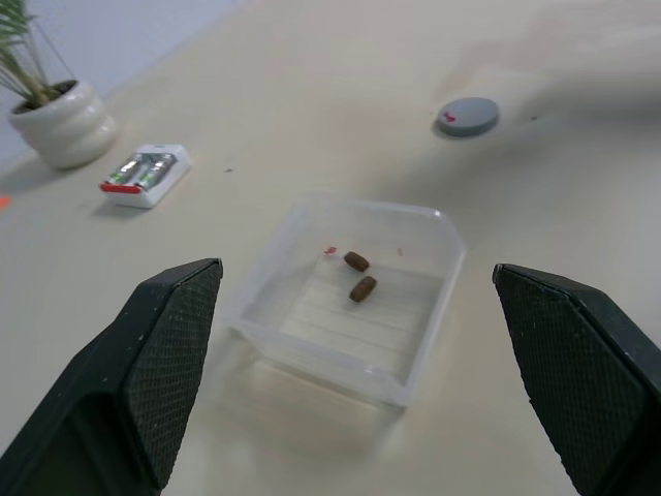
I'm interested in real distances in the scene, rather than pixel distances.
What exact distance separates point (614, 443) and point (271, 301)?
0.708 feet

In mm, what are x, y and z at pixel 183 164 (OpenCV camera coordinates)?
(-145, -84, 402)

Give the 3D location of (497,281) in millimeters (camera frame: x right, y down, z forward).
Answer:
(43, 8, 103)

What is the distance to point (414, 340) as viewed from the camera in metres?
0.215

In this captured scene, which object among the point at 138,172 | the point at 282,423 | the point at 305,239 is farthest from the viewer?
the point at 138,172

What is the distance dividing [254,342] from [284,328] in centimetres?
1.9

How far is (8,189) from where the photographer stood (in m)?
0.503

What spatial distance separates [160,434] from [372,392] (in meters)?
0.148

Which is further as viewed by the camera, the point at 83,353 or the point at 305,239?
the point at 305,239

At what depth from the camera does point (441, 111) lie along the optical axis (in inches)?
14.13

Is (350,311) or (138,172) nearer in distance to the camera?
(350,311)

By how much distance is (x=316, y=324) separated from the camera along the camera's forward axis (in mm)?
239

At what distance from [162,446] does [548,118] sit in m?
0.352

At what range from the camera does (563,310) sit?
0.074 metres

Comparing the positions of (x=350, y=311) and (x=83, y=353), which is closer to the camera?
(x=83, y=353)

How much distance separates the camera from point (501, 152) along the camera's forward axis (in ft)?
1.006

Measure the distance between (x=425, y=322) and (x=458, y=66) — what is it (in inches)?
12.48

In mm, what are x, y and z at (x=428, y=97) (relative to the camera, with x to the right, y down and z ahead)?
(95, -148, 394)

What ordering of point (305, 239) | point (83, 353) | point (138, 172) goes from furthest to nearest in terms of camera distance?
point (138, 172) > point (305, 239) > point (83, 353)

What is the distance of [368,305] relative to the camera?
240 mm

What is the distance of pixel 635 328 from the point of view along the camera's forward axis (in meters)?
0.067

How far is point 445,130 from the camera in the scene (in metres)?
0.344

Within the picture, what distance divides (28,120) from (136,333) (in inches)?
19.61
